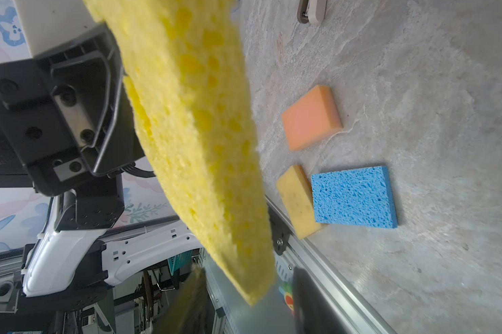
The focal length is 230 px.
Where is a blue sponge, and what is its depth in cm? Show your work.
Location: (352, 195)
Edges: (313, 206), (392, 196)
Size in pixels = sqrt((392 - 313)^2 + (206 - 196)^2) = 80 px
Physical size ≈ 12.0 cm
Depth = focal length * physical size / size in pixels = 230 * 12.0 / 80 = 34.5 cm
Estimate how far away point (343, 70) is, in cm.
35.0
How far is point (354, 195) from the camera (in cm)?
33.0
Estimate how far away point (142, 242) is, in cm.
43.2
